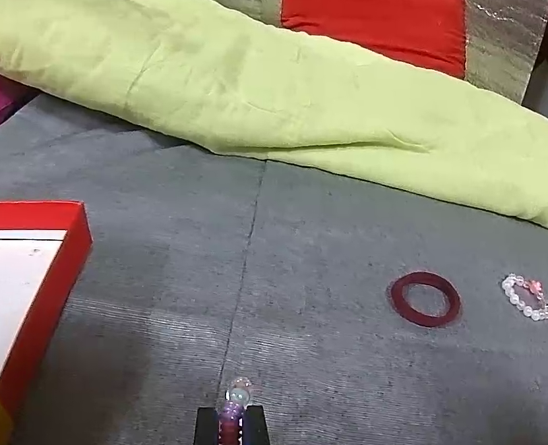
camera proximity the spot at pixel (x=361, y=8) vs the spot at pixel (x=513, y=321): the spot at pixel (x=513, y=321)
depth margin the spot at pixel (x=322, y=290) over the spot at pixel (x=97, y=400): 3 inches
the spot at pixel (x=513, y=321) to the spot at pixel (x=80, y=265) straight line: 11 inches
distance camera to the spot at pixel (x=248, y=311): 9 inches
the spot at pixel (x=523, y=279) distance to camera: 11 inches
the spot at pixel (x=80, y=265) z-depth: 8 inches
